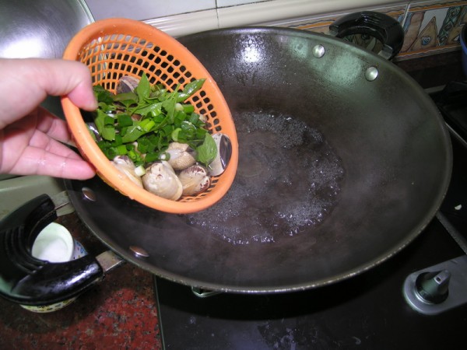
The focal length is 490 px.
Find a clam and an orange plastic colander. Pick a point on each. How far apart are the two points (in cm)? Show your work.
Clam: at (221, 155), depth ≈ 48.7 cm
Orange plastic colander: at (163, 68), depth ≈ 51.4 cm
Difference across the image ≈ 11.0 cm
Depth difference = 51.4 − 48.7 = 2.7 cm
Total distance = √(difference across the image² + depth difference²) = √(11.0² + 2.7²) = 11.3 cm
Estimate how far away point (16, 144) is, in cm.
44.2
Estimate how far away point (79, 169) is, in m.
0.430
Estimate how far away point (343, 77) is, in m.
0.543
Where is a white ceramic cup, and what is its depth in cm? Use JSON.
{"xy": [55, 253], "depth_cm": 49.4}
